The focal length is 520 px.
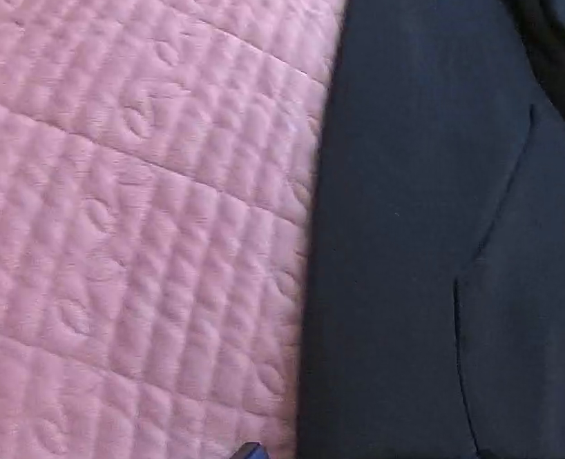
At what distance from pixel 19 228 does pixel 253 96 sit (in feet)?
0.309

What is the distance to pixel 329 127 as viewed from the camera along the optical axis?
0.200m

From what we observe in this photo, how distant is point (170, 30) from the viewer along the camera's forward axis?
18.1 centimetres

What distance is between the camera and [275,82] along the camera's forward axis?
196 millimetres

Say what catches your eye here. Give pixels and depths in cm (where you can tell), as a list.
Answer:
- dark navy hooded jacket (498,230)
- pink quilted bedspread (62,155): 14.8 cm

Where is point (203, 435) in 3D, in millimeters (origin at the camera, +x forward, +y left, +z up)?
(142, 24, -58)

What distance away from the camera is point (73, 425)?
126 mm

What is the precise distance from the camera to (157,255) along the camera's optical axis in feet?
0.503

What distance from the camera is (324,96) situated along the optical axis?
0.206 metres

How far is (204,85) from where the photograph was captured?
0.592ft

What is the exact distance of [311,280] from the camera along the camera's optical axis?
0.572ft

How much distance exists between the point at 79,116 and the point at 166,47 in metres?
0.043

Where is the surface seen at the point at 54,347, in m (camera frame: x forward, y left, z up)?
(0.131, 0.063, -0.029)
